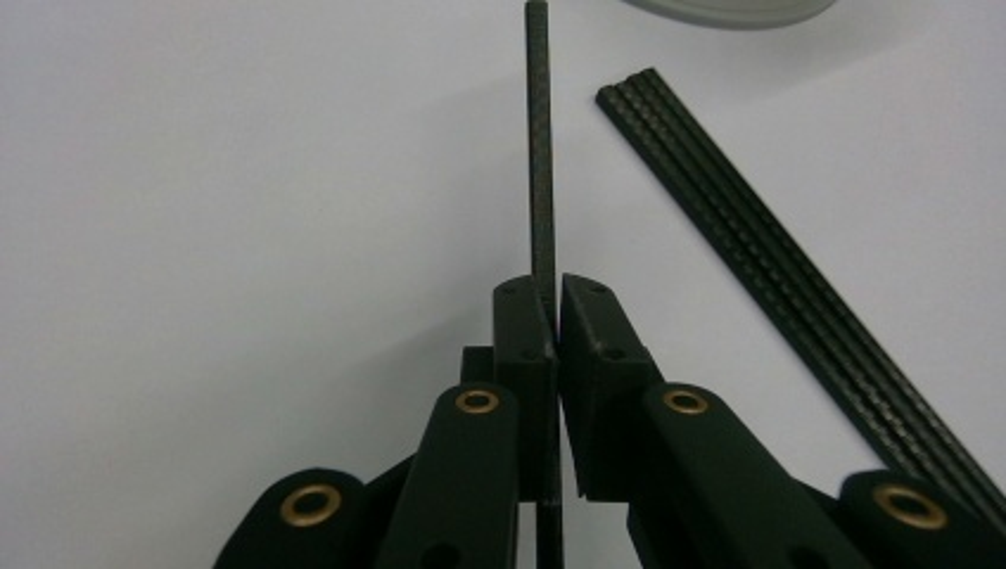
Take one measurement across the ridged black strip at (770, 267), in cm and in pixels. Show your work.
Actual span ≈ 15.4 cm
Edge pixels: (620, 84), (965, 504)
Span in pixels = √((965 - 620)² + (504 - 84)²) = 544 px
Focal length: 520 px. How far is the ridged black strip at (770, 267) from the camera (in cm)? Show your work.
Depth = focal length × actual span / span in pixels = 520 × 15.4 / 544 = 14.7 cm
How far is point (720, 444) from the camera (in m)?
0.063
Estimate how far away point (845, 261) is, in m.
0.163
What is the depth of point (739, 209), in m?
0.161
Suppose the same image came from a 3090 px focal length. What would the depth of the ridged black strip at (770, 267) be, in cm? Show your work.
Depth = focal length × actual span / span in pixels = 3090 × 15.4 / 544 = 87.5 cm
